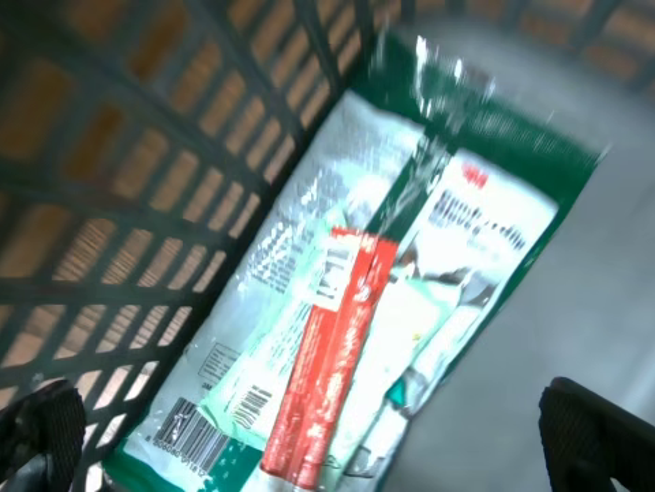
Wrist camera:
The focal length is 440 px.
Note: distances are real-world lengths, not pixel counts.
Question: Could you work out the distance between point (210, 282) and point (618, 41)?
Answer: Approx. 23.7 centimetres

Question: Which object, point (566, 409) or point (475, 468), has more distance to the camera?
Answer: Point (475, 468)

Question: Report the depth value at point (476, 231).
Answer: Approx. 22.9 centimetres

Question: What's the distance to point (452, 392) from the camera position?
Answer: Approx. 24.0 centimetres

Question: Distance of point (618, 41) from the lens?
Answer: Approx. 21.5 centimetres

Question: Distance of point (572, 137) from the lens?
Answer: Approx. 23.6 centimetres

